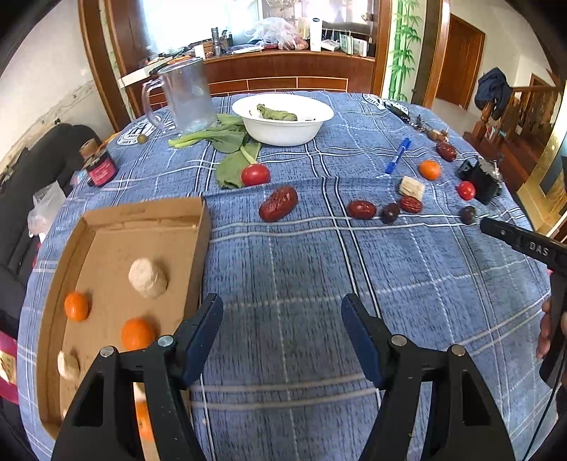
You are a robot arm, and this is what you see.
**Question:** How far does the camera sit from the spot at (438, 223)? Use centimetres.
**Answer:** It's about 21.8cm away.

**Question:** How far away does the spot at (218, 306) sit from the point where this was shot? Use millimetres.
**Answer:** Somewhere near 107mm.

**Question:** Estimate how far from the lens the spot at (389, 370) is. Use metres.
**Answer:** 0.060m from the camera.

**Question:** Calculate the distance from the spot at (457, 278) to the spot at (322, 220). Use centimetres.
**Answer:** The distance is about 16.7cm.

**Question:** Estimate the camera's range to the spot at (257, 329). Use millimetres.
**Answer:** Depth: 165mm.

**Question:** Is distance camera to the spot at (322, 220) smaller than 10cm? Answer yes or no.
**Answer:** No.

